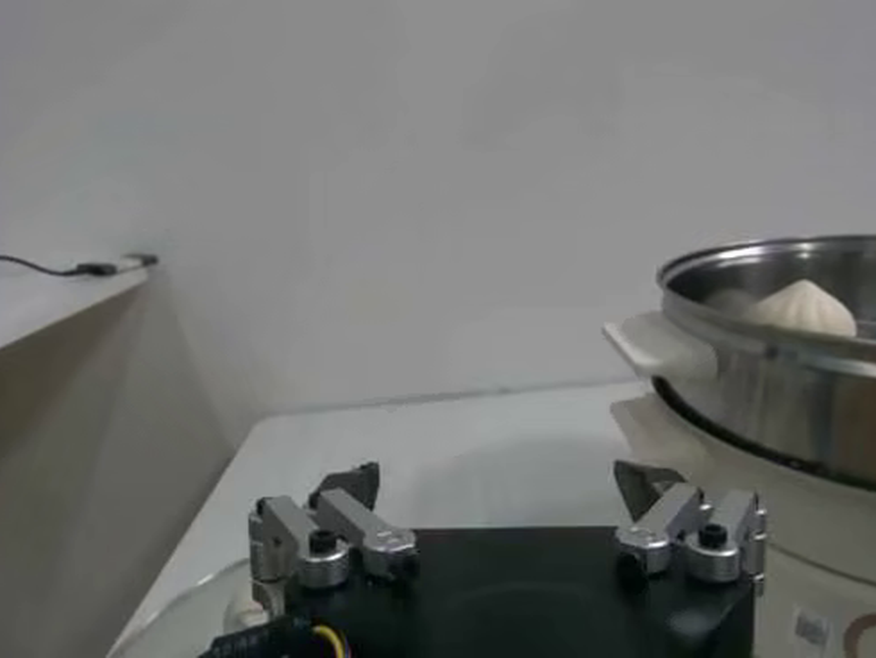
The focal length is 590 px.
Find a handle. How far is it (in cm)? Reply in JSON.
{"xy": [664, 353], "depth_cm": 33.5}
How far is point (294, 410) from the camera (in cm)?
77.1
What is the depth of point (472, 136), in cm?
68.1
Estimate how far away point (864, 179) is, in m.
0.73
